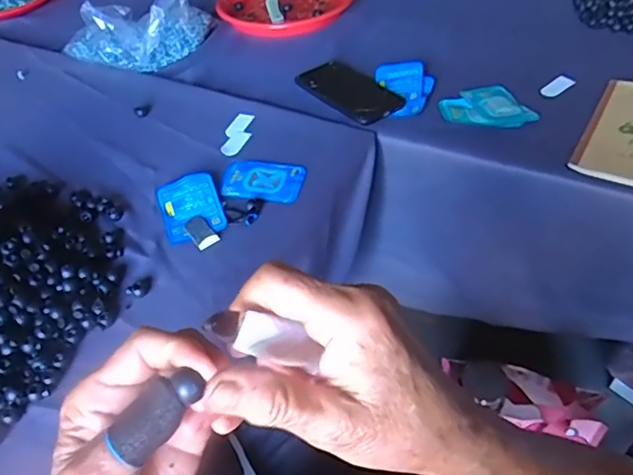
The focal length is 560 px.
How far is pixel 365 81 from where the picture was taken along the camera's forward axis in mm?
803

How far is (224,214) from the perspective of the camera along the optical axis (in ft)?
1.991

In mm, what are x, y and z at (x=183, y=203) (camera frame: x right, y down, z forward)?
(-151, -38, 625)

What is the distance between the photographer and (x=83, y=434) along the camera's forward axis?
235 mm

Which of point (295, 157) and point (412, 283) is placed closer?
point (295, 157)

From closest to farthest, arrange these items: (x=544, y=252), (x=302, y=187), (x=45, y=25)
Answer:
1. (x=302, y=187)
2. (x=544, y=252)
3. (x=45, y=25)

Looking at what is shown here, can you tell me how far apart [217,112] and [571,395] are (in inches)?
25.07

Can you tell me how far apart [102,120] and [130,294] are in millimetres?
333

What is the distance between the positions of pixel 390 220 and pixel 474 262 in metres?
0.128

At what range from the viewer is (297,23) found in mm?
957

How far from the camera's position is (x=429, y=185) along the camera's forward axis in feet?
2.408

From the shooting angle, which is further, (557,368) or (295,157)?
(557,368)

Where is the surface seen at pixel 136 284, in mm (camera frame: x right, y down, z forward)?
(-177, 46, 534)

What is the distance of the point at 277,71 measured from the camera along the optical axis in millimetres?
838

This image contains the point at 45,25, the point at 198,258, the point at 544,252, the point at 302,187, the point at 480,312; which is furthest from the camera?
the point at 45,25

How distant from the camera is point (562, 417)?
786 mm

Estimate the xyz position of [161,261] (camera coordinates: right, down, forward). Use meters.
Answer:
(-0.161, 0.025, 0.567)

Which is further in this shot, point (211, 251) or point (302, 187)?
point (302, 187)

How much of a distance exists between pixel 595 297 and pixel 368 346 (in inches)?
24.32

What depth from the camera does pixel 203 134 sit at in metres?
0.726

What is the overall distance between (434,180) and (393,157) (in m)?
0.060

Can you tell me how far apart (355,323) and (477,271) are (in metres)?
0.610

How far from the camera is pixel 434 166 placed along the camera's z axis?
0.705 metres
